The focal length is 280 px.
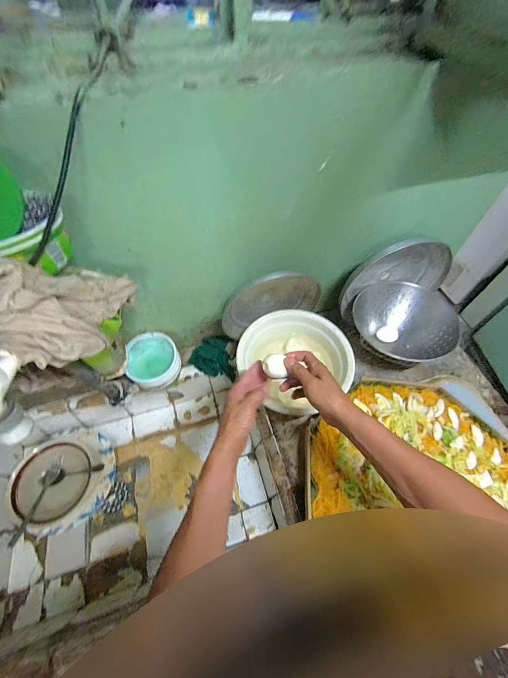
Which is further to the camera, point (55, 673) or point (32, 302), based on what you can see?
point (55, 673)

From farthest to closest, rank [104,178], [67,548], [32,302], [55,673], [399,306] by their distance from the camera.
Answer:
[399,306] > [67,548] > [55,673] > [104,178] > [32,302]

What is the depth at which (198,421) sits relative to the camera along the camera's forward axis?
0.75 meters

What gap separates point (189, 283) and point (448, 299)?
163.1 centimetres

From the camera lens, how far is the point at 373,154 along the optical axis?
0.49 meters

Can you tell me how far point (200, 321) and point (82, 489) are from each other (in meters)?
0.46

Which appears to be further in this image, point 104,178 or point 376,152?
point 376,152

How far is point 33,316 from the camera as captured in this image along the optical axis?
1.035 ft

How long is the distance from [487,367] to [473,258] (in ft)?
1.85

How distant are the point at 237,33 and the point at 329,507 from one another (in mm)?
695

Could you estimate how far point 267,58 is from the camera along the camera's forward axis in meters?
0.35

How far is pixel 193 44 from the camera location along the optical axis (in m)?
0.34

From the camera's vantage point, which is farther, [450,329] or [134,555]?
[450,329]

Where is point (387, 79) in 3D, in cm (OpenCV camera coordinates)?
(18.2, -35.2, 38.7)

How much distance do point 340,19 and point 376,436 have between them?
0.56 m

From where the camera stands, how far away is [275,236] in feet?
1.77

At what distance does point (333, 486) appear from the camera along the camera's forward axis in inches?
20.29

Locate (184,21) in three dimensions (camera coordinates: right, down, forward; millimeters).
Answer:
(-84, -383, 343)

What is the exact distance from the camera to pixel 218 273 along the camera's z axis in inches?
22.29

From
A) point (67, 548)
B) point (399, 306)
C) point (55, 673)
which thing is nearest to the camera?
point (55, 673)

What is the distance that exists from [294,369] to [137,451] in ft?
1.60

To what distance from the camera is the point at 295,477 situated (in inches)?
22.87

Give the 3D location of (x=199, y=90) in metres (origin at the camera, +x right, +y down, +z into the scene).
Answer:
(-0.063, -0.287, 0.329)
